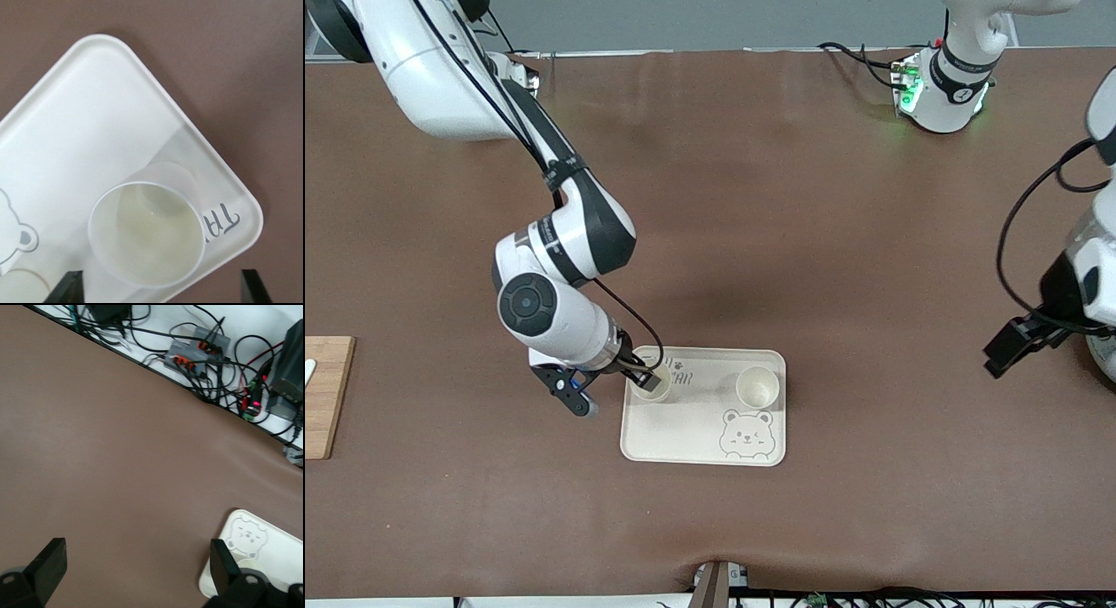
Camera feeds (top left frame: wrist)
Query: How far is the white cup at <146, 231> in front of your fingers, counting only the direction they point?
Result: 119 millimeters
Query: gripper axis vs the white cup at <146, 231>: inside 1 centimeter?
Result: no
